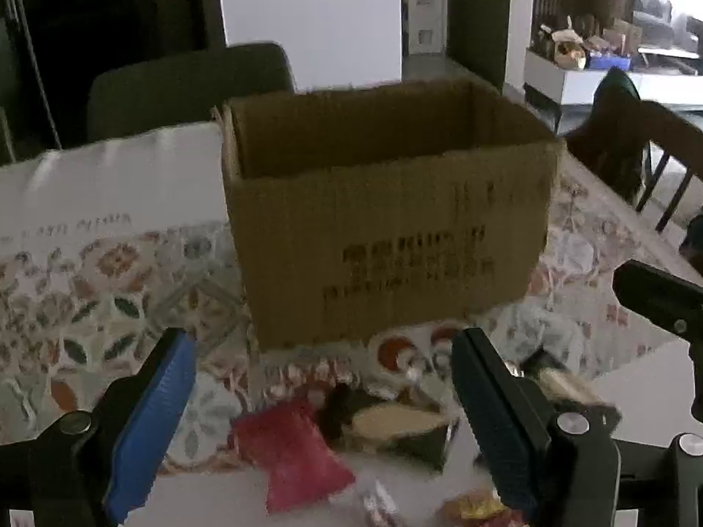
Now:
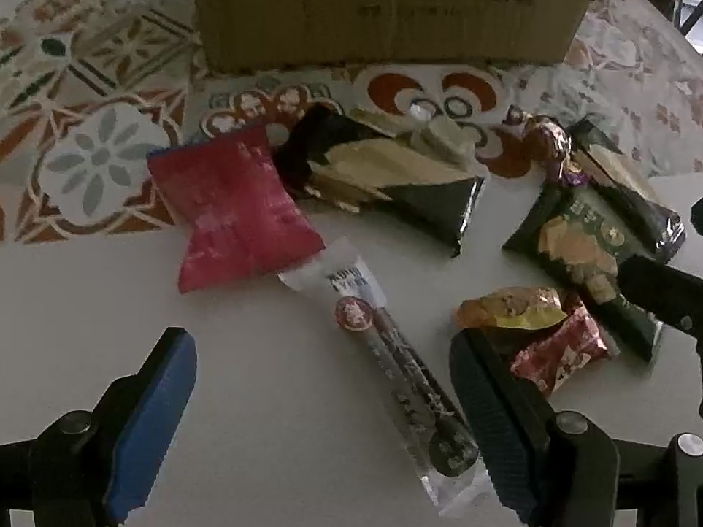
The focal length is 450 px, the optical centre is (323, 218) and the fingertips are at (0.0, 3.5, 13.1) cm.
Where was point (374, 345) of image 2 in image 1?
out of view
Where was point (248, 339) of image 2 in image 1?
out of view
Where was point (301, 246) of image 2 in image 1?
[341, 479]
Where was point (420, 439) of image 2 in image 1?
out of view
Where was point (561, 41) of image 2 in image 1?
[521, 284]
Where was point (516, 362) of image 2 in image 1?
out of view
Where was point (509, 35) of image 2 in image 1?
[480, 290]
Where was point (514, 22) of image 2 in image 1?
[481, 284]
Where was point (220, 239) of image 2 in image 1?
[289, 477]
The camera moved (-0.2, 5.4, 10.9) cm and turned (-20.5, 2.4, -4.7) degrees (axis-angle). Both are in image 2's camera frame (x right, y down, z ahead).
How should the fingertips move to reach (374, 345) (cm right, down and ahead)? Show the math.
Same point in image 1: out of view, so can't triangulate
Estimated depth ≈ 14.3 cm
Right of the camera ≈ 1.7 cm
Down from the camera ≈ 4.2 cm
Offset = (right, down, depth) − fingertips = (1.7, 4.2, 14.3) − (0.0, 3.5, 13.1) = (1.7, 0.7, 1.2) cm
Is that point where the fingertips would close? maybe
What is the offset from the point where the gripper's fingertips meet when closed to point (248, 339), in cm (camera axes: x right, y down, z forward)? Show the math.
Same point in image 1: out of view, so can't triangulate
Estimated depth ≈ 15.9 cm
Right of the camera = (x − centre x) × depth ÷ focal length = (248 − 323) × 15.9 ÷ 450 = -2.6 cm
Down from the camera = (y − centre y) × depth ÷ focal length = (339 − 218) × 15.9 ÷ 450 = 4.3 cm
Offset = (right, down, depth) − fingertips = (-2.6, 4.3, 15.9) − (0.0, 3.5, 13.1) = (-2.6, 0.8, 2.8) cm
Is that point where the fingertips would close? no
